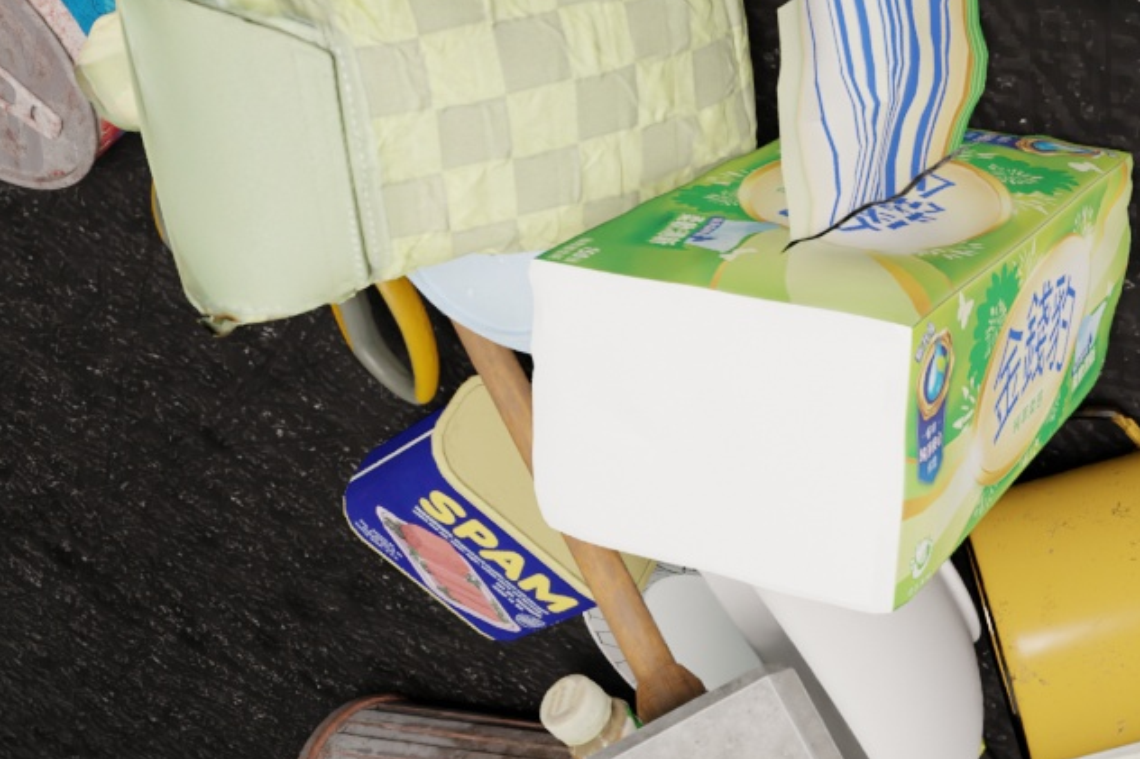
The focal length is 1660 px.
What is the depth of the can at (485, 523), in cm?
73.3
